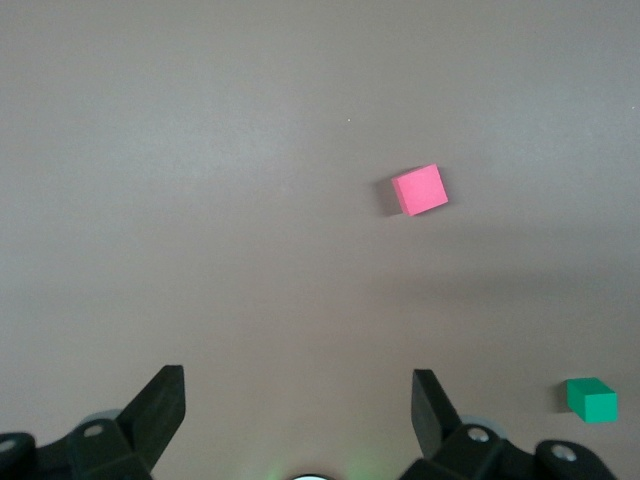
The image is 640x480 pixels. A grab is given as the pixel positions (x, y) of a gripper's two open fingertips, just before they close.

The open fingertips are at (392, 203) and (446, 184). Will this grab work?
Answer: Yes

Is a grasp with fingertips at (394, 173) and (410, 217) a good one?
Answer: Yes

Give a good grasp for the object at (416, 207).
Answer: [[398, 170], [436, 209]]

